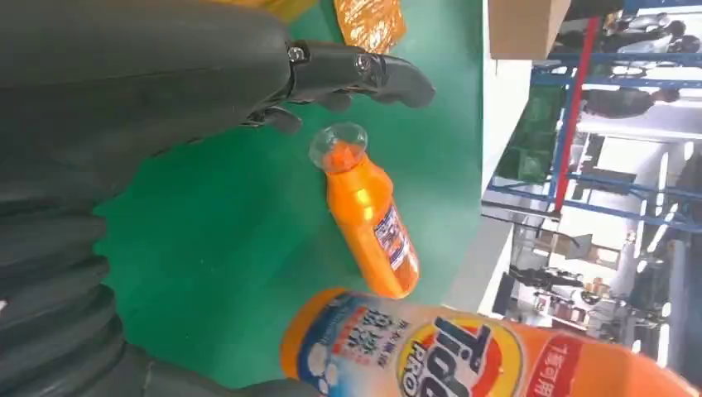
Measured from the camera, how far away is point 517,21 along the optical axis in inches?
28.75

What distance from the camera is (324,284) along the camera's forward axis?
1.563 ft

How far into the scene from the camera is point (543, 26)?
716 millimetres

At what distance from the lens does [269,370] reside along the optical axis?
1.352ft

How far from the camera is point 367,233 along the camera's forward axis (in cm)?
40.1

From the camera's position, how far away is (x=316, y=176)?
1.331ft
